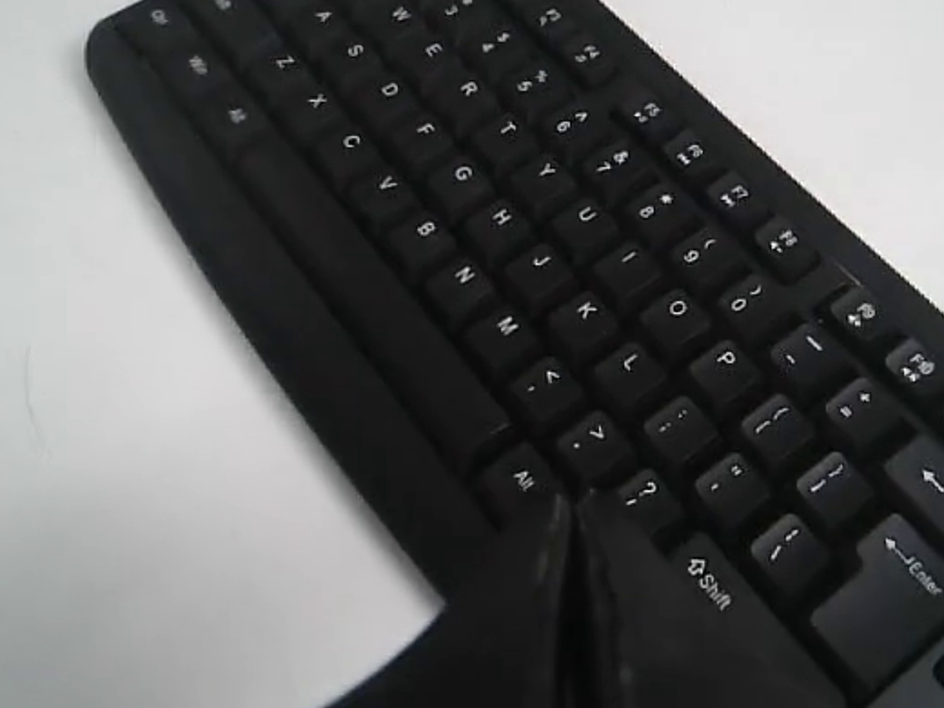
Self-check: in my camera frame, up or down to aim at the keyboard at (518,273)?
Options: down | up
Answer:
up
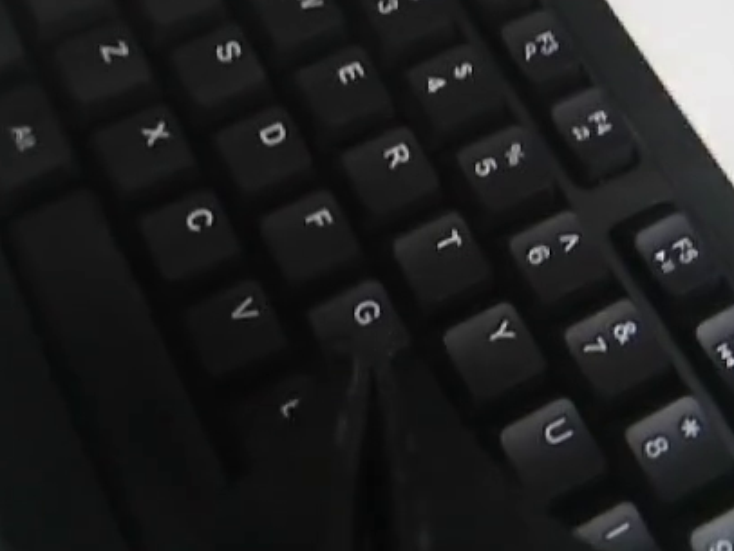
Self-check: in my camera frame, up or down to aim at the keyboard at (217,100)?
Options: up | down
Answer:
up
